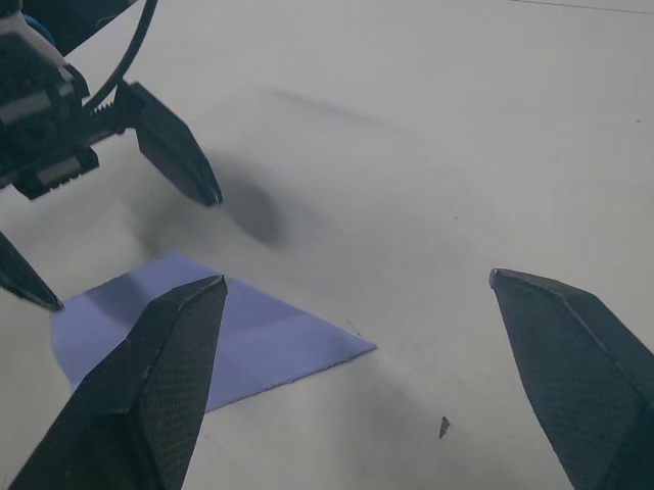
Measure pixel (359, 297) to pixel (325, 325), straight line. Measure in meters.
Answer: 0.022m.
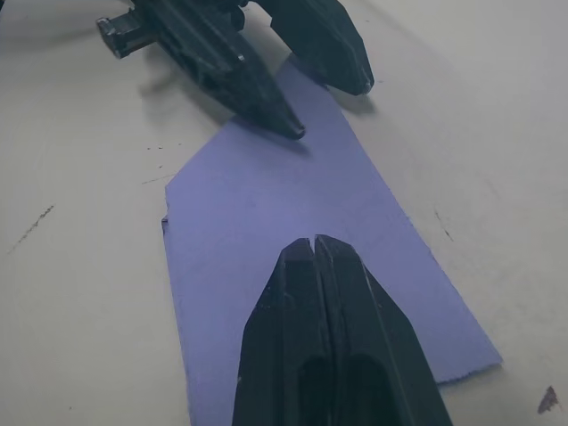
Measure pixel (133, 162) to pixel (499, 194), straight line. Measure in meters.
Answer: 0.134m.
